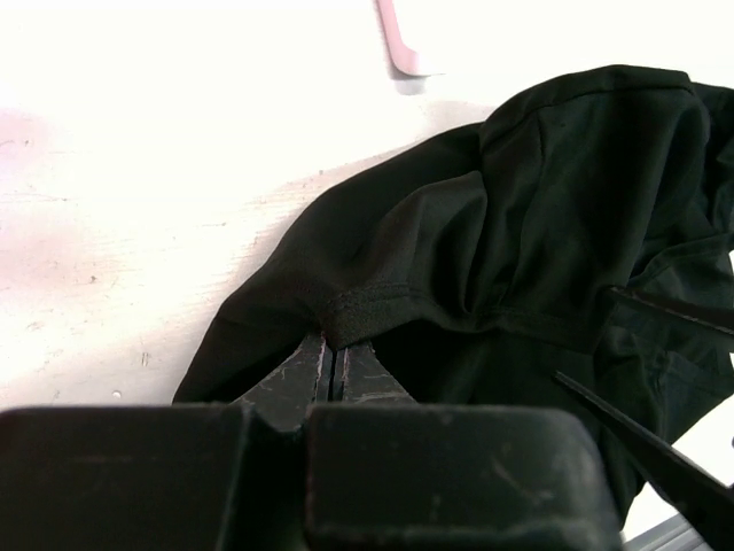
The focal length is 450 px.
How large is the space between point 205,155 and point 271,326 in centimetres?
11.5

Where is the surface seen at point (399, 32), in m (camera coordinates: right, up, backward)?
(0.025, 0.151, -0.273)

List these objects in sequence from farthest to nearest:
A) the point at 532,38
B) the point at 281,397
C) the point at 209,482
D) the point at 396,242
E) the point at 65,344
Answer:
1. the point at 532,38
2. the point at 65,344
3. the point at 396,242
4. the point at 281,397
5. the point at 209,482

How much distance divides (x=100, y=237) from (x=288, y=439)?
0.676ft

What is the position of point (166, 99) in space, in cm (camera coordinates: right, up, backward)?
(-10.0, 9.4, -23.2)

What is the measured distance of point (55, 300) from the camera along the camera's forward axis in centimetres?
20.6

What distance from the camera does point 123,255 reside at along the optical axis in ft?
0.718

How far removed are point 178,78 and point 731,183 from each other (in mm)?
451

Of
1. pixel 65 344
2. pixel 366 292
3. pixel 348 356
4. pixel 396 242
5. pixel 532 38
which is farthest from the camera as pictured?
pixel 532 38

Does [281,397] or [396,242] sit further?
[396,242]

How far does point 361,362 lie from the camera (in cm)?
10.4

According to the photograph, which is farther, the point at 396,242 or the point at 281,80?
the point at 281,80

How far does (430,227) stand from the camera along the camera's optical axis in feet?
0.685

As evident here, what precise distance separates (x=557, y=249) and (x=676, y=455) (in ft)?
0.359

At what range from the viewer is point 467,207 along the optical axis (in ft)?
0.722

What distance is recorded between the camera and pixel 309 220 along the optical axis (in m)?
0.218

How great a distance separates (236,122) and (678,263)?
37.1cm

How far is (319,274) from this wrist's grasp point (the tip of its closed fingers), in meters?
0.029

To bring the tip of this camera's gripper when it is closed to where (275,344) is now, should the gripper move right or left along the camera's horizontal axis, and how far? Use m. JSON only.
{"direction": "left", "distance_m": 0.027}

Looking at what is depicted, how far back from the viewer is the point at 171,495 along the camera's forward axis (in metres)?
0.030

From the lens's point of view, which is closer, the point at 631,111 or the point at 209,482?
the point at 209,482

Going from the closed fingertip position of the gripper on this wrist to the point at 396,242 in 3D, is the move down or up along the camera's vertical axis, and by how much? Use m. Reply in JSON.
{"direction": "up", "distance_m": 0.032}

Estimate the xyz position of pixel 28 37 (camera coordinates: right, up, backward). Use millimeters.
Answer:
(-155, 114, -210)

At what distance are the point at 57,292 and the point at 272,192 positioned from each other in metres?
0.115

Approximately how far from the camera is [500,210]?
0.752 ft

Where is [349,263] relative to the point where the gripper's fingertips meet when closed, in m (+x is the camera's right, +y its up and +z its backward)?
(0.002, 0.023, -0.035)

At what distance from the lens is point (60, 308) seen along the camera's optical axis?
20.7 cm
